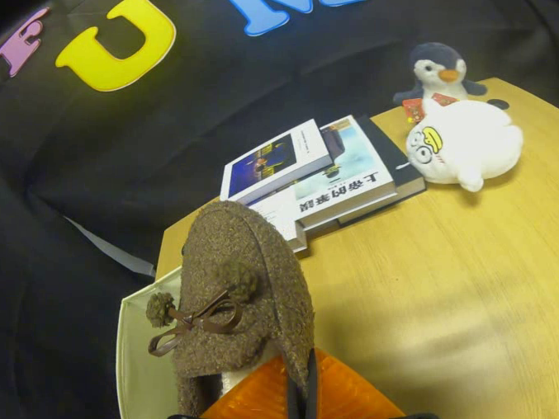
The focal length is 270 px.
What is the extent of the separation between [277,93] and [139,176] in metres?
0.491

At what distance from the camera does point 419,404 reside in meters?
0.209

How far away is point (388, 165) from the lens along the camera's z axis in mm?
427

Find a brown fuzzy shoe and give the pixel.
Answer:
(243,295)

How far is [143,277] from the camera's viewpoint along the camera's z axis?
3.323ft

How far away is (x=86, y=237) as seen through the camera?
861 mm

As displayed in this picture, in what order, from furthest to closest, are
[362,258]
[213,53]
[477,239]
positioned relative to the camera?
[213,53]
[362,258]
[477,239]

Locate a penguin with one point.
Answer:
[438,71]

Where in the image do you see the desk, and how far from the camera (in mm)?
(495, 295), 238 mm

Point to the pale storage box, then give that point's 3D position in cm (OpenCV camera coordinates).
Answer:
[139, 369], at (-22.7, 26.9, 30.7)

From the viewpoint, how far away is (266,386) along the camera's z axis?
0.092 meters

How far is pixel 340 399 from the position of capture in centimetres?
7.8

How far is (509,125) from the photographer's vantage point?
28.3 cm

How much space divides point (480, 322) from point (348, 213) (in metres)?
0.264

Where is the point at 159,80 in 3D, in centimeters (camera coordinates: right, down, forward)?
(-31.3, -39.5, 57.9)

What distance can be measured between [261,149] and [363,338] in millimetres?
465

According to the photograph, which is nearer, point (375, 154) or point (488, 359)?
point (488, 359)

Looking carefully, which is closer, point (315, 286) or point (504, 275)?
point (504, 275)

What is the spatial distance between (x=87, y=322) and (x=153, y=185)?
59.7cm

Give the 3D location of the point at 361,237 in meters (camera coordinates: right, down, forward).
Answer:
(0.127, 0.049, 0.406)

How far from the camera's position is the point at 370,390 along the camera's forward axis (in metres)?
0.081
